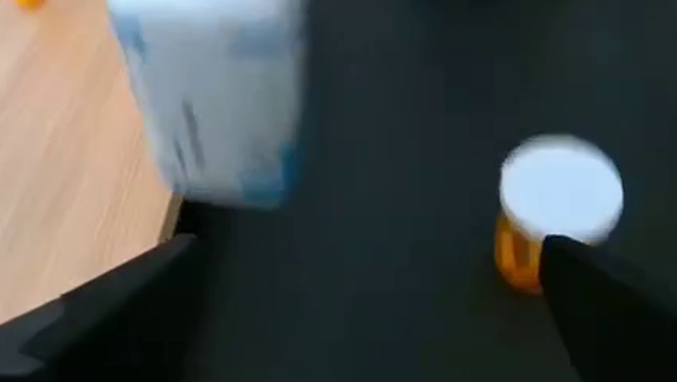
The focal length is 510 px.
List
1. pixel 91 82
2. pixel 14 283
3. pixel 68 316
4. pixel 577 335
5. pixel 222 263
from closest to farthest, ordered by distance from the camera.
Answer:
pixel 68 316 < pixel 577 335 < pixel 14 283 < pixel 222 263 < pixel 91 82

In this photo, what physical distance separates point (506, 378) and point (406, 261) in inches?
2.78

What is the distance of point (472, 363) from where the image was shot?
0.775 feet

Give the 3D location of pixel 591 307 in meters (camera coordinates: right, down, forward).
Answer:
(0.044, 0.020, 0.091)

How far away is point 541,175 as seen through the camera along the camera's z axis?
0.674 ft

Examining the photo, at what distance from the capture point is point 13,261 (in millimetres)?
245

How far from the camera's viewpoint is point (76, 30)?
0.332 metres

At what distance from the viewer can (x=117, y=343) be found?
0.071m

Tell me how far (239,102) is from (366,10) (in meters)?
0.285

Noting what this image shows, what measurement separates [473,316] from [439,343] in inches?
0.83

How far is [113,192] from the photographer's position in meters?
0.258

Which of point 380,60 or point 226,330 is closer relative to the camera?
point 226,330

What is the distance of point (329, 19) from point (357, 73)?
5.8cm

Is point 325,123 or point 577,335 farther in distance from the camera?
point 325,123

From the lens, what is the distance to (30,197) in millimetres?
264

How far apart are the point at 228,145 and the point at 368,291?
15.9 cm

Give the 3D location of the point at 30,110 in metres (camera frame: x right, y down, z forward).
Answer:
(-0.186, -0.048, 0.298)

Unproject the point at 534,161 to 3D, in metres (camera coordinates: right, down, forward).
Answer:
(0.080, -0.012, 0.209)

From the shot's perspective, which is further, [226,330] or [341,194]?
[341,194]

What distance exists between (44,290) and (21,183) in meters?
0.071

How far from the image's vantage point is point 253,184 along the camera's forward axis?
13.4 centimetres

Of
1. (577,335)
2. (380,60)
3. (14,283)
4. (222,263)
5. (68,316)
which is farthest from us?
(380,60)

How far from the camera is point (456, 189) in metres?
0.283
